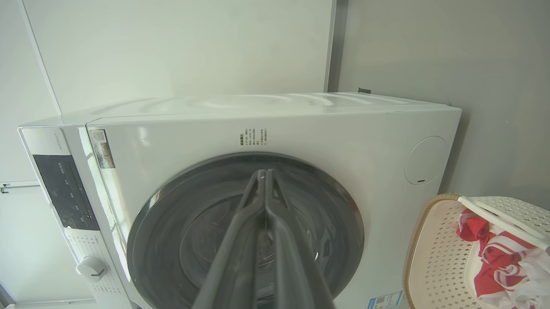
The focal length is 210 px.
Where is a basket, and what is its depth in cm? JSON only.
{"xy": [441, 269], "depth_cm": 46.9}
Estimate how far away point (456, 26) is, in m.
0.461
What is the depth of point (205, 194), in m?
0.407
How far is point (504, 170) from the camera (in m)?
0.387
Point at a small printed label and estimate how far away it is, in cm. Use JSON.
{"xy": [252, 137], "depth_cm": 39.4}
